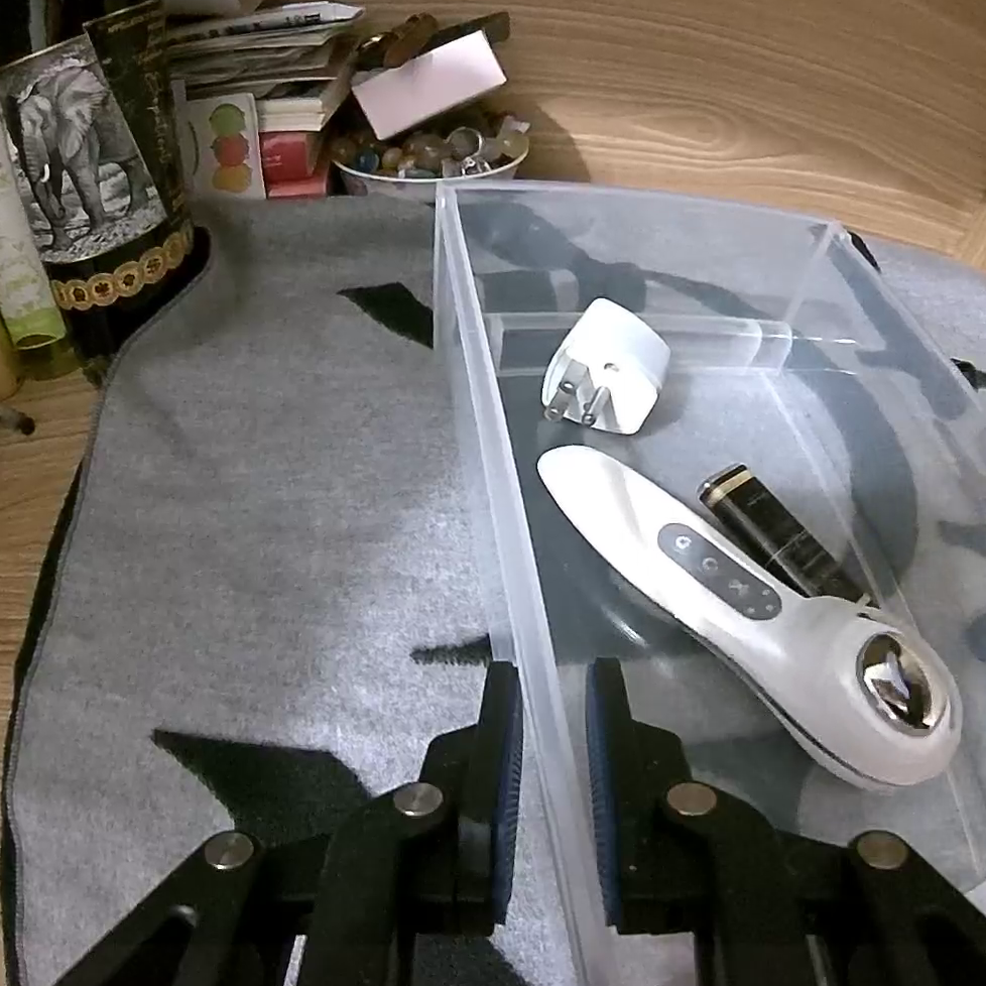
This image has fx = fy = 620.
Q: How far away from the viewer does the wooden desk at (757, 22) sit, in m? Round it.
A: 0.28 m
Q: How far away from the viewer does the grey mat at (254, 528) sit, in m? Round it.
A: 0.18 m
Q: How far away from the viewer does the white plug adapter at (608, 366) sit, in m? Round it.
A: 0.20 m
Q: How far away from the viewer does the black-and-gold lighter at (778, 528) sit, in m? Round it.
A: 0.20 m
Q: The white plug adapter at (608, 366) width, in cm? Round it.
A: 4 cm
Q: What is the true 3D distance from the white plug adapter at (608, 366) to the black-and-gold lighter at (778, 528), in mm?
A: 78 mm
